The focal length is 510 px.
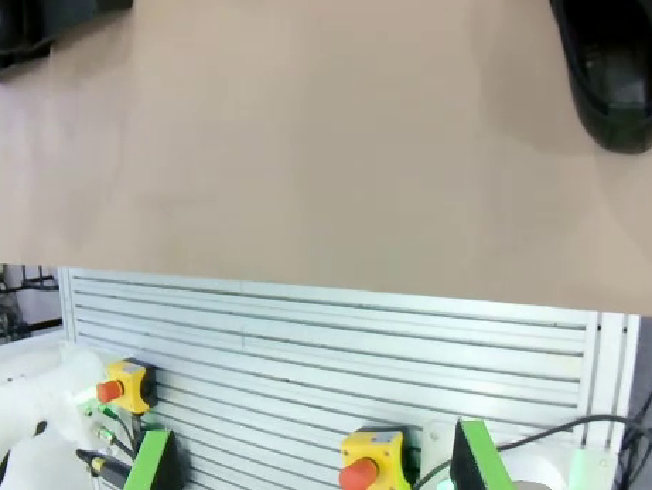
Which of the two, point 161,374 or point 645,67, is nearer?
point 645,67

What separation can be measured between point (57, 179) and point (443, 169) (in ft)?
2.005

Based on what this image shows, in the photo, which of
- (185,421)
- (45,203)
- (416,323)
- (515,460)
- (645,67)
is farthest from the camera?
(185,421)

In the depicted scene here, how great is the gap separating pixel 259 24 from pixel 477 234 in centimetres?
31.4

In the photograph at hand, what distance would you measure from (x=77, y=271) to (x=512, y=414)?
862mm

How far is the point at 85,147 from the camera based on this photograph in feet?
2.268

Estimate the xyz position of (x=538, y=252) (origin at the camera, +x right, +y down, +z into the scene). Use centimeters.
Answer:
(17.4, 0.4, 39.8)

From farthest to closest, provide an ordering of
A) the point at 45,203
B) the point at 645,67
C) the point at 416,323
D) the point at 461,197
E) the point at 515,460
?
the point at 45,203 → the point at 416,323 → the point at 515,460 → the point at 461,197 → the point at 645,67

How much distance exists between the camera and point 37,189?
0.779 metres

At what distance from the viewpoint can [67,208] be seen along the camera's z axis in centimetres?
73.1

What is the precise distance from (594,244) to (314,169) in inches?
10.51

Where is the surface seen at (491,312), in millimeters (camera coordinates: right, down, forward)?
(187, 73, 557)

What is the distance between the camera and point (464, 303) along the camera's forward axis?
0.572 m

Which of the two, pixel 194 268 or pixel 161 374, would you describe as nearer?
pixel 194 268

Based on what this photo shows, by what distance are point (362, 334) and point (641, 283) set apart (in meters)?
0.366

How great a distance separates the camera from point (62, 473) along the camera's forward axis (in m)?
1.002

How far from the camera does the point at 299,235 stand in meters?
0.516

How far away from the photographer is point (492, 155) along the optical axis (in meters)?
0.409

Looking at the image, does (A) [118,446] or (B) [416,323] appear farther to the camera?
(A) [118,446]

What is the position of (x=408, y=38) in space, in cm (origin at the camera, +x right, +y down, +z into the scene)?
(7.4, -18.6, 43.5)

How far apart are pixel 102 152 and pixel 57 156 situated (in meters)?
0.131

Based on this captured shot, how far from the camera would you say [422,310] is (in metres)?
0.600

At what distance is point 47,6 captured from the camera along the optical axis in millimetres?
609
